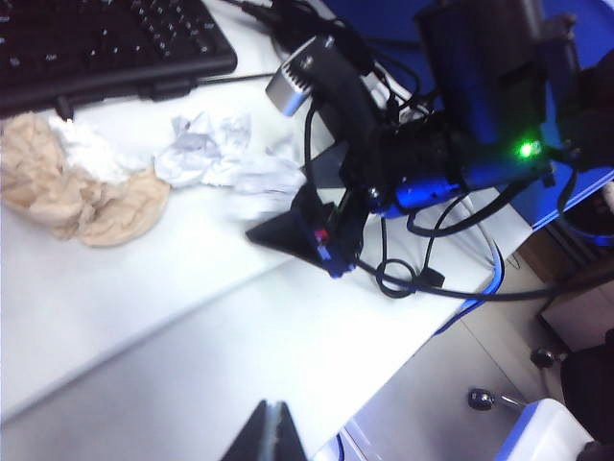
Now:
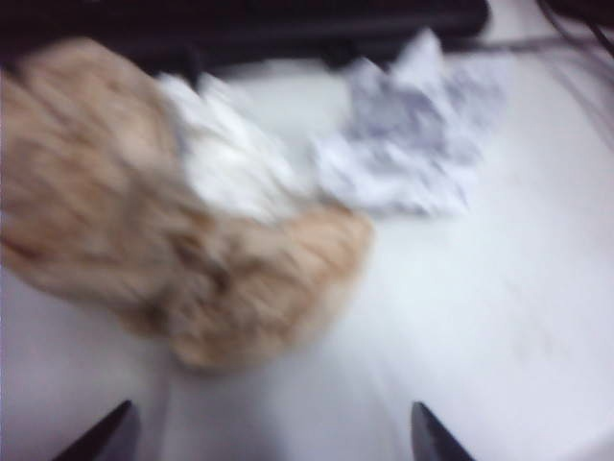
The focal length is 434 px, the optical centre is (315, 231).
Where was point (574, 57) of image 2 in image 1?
hidden
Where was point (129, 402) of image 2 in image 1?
on the gripper
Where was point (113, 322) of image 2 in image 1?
[48, 238]
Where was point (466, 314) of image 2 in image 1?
[223, 221]
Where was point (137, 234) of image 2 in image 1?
[68, 192]
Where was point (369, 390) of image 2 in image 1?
[177, 255]
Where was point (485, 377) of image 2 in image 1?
[231, 246]
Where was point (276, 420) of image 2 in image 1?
[135, 269]
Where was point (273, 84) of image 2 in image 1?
[109, 110]
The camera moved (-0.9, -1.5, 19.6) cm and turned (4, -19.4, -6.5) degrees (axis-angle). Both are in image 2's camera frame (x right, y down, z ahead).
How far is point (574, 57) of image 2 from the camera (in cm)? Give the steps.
Match in image 1: hidden, so can't triangulate
Depth by eye ≈ 27.5 cm
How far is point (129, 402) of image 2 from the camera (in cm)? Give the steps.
Match in image 1: it moves with the camera, so can't triangulate
Depth by eye ≈ 9.1 cm
